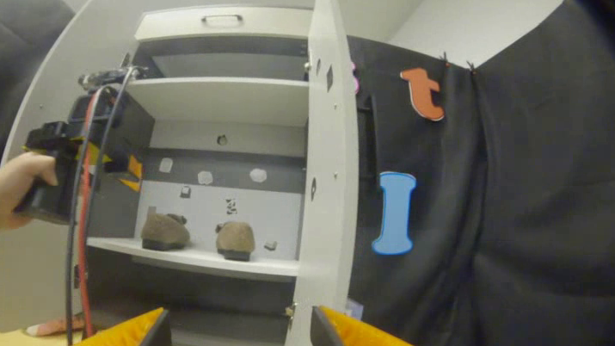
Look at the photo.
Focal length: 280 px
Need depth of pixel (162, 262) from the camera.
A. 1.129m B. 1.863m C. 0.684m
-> C. 0.684m
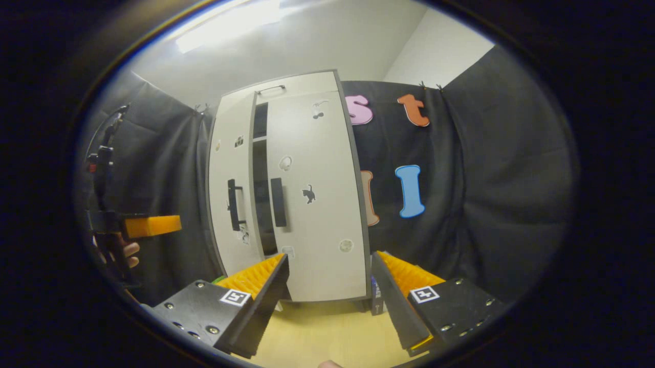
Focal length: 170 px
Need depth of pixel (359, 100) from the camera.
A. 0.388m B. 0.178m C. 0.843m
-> C. 0.843m
